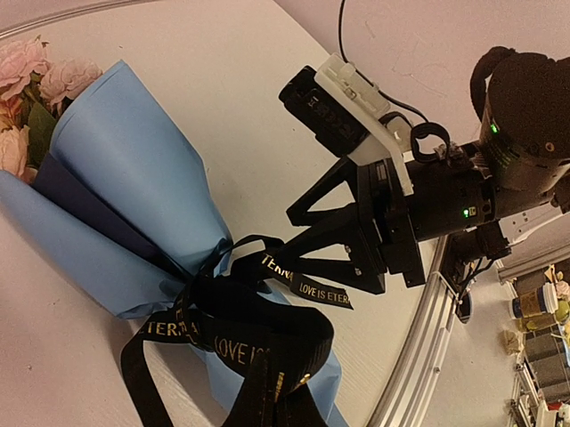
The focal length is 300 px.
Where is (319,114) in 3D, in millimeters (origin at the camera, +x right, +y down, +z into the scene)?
(23, -52, 162)

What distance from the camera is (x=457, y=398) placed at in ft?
1.360

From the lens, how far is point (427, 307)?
454 millimetres

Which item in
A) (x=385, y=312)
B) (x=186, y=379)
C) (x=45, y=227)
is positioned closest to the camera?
(x=45, y=227)

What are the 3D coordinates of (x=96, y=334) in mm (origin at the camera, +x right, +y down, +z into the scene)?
(-155, 108, 214)

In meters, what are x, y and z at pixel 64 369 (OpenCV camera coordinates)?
(-0.177, 0.135, 0.185)

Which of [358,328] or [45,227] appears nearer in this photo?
[45,227]

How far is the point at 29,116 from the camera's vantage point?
0.187 meters

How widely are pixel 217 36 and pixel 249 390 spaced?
53.6 centimetres

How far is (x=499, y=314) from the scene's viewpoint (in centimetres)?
63.6

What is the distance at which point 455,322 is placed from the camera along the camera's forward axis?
0.492 meters

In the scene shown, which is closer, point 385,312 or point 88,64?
point 88,64

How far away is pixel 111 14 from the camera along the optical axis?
359 mm

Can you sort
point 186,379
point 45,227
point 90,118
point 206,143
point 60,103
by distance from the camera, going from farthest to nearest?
1. point 206,143
2. point 186,379
3. point 60,103
4. point 45,227
5. point 90,118

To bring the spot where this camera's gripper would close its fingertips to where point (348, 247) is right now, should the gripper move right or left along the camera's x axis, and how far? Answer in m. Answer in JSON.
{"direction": "right", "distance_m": 0.043}

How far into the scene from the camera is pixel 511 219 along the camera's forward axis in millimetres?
428

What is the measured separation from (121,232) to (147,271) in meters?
0.035

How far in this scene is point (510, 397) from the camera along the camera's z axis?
21.23 inches

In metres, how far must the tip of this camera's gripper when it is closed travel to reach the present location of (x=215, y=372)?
0.128

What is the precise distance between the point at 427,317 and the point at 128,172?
1.593 feet

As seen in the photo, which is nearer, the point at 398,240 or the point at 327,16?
the point at 398,240

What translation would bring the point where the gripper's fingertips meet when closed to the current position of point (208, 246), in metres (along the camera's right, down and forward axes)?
(-0.049, -0.024, 0.117)

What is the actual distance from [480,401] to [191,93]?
792 mm

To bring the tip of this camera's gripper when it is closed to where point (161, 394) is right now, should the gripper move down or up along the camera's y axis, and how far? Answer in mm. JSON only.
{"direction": "down", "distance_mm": 113}

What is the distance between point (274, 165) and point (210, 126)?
0.100 meters

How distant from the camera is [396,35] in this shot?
57.6cm

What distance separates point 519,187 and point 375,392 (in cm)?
33.5
